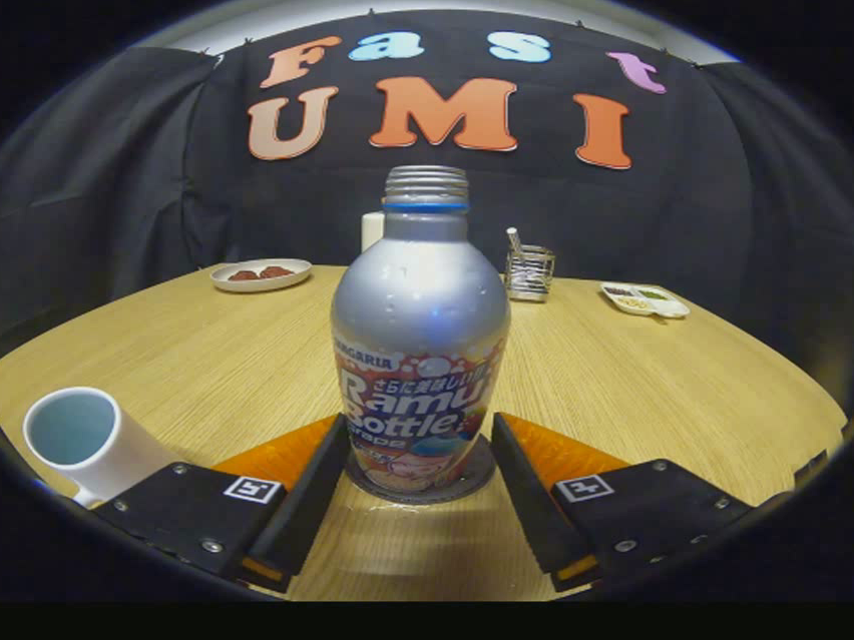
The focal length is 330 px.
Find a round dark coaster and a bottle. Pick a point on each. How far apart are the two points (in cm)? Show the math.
Round dark coaster: at (475, 482), depth ≈ 14.8 cm
Bottle: at (420, 356), depth ≈ 9.6 cm
Gap in the image plane ≈ 9.4 cm
Depth gap = 14.8 − 9.6 = 5.2 cm
Total distance = √(gap in the image plane² + depth gap²) = √(9.4² + 5.2²) = 10.7 cm
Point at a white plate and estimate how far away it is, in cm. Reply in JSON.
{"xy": [262, 275], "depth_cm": 57.2}
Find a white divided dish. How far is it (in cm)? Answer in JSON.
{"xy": [646, 300], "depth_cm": 44.8}
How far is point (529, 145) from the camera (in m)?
0.617
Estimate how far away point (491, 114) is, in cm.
60.2
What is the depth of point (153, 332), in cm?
35.3
